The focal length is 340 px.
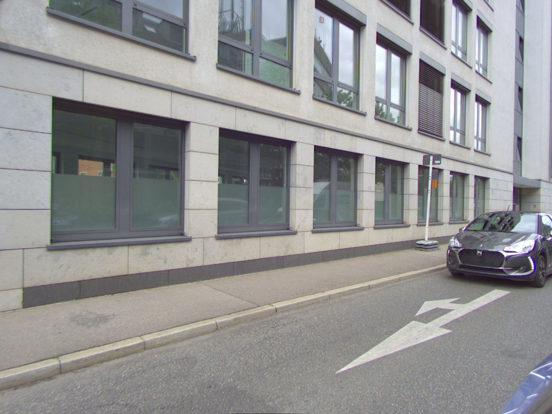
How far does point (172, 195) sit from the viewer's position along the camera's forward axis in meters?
6.04

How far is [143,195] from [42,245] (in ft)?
5.38

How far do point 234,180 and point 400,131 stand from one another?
21.4 ft

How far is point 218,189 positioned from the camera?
21.8 feet

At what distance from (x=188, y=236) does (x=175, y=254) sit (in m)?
0.36

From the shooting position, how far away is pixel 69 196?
495cm

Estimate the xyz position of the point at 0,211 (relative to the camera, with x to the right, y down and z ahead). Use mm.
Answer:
(-3493, 52, 4241)

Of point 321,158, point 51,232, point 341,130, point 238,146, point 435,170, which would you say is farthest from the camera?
point 435,170

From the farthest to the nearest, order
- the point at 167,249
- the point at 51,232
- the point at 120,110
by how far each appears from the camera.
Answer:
1. the point at 167,249
2. the point at 120,110
3. the point at 51,232

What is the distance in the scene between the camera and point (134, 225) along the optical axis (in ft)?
18.6

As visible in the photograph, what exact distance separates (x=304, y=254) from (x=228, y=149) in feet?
14.1

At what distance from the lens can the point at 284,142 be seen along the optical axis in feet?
25.6

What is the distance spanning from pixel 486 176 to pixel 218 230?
51.0 feet

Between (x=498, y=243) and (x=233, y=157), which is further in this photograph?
(x=233, y=157)

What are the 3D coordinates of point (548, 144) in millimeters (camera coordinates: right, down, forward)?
(19233, -4252, 24752)

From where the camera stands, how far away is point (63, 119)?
672cm

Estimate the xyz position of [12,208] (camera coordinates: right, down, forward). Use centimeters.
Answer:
(-344, 2, 438)

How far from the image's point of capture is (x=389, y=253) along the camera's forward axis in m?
10.0

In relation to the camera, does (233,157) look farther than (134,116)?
Yes

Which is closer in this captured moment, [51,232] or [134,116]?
[51,232]

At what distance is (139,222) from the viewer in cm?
570

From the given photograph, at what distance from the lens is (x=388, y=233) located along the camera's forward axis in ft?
34.6

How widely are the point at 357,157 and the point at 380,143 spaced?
0.94 metres
